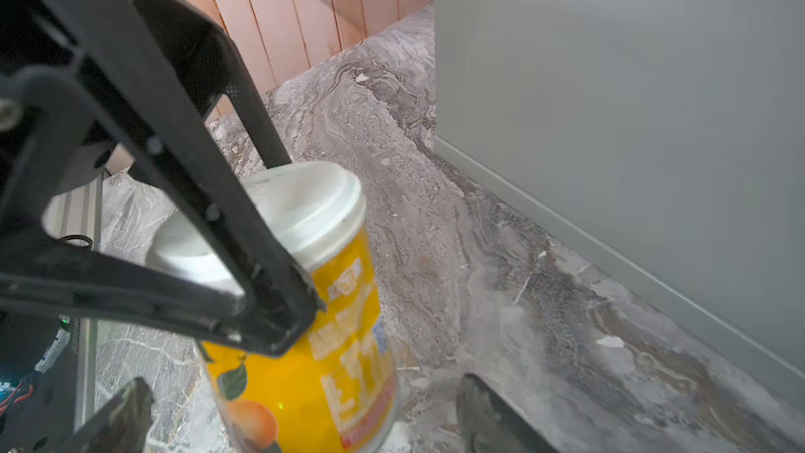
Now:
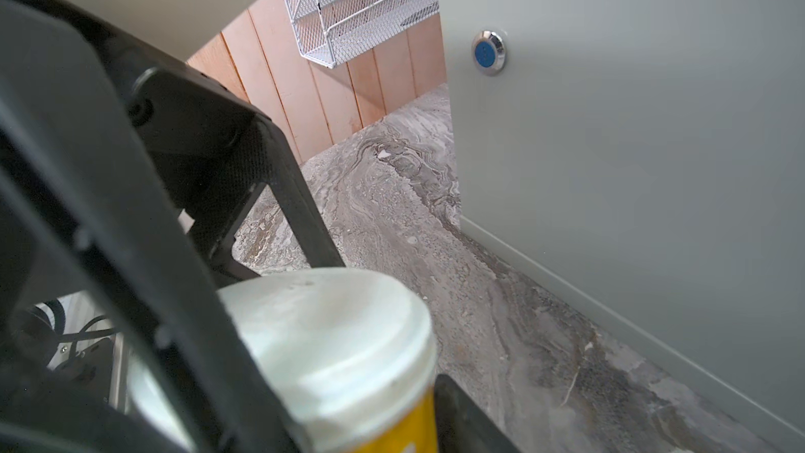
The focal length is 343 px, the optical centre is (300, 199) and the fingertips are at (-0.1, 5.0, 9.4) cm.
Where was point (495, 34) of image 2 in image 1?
out of view
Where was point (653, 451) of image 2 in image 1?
[587, 338]
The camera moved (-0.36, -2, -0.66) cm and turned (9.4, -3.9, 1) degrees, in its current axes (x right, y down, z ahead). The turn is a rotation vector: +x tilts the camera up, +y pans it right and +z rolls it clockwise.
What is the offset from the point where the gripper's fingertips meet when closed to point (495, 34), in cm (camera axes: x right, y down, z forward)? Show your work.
In image 1: out of view, so can't triangulate
Depth by eye ≈ 20.6 cm
Right of the camera ≈ 11.8 cm
Down from the camera ≈ -9.3 cm
From the fingertips = (right, down, depth) − fingertips = (11.8, -9.3, 20.6) − (-0.1, 5.0, 9.4) = (11.9, -14.3, 11.2) cm
Would closing now pinch that exact spot? no
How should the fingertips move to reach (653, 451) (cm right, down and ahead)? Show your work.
In image 1: (587, 338)
Lens distortion: small, but non-square pixels can throw off triangulation
Depth by eye ≈ 18.4 cm
Right of the camera ≈ 19.1 cm
Down from the camera ≈ 12.7 cm
From the fingertips = (right, down, depth) − fingertips = (19.1, 12.7, 18.4) − (-0.1, 5.0, 9.4) = (19.2, 7.7, 9.0) cm
Would closing now pinch that exact spot? no
